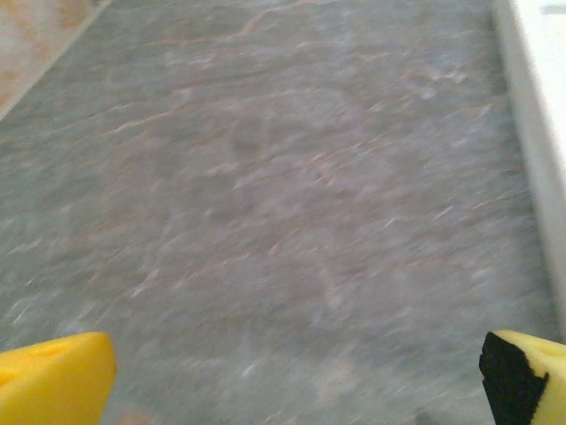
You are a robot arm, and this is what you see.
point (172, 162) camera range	0.215 m
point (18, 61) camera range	0.354 m
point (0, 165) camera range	0.232 m
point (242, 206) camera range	0.190 m
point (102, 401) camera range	0.094 m
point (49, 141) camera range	0.240 m
